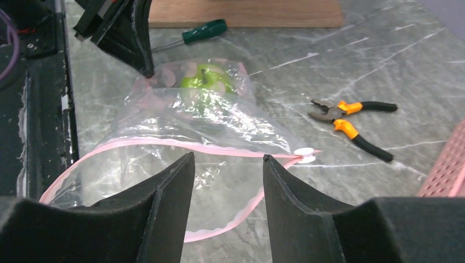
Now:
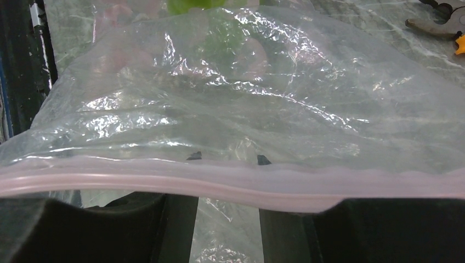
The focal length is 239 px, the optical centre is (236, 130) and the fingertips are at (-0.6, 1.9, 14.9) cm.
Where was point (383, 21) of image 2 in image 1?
[296, 112]
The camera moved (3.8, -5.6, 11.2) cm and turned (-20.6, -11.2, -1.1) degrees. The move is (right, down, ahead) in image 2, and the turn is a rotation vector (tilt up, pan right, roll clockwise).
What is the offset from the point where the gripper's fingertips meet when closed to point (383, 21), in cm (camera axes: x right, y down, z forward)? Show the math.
Same point in image 1: (296, 112)
Lens distortion: small
Without the rotation = (296, 112) rotated by (20.6, 11.2, 1.1) degrees = (360, 15)
Disparity in x = 360 - 383 = -23 px
Pixels from centre = 360 - 236 = 124 px
Depth = (focal length · move right - pixels from centre · move ahead) / disparity = (239 · 3.8 - 124 · 11.2) / (-23) = (908.2 - 1388.8) / (-23) = -480.6 / (-23) = 20.9 cm
Right of the camera ≈ 12.9 cm
Down from the camera ≈ -9.8 cm
Offset = (right, down, depth) - fingertips = (12.9, -9.8, 20.9) - (-0.6, 1.9, 14.9) = (13.5, -11.7, 6.0) cm
Would closing now pinch that exact spot? no
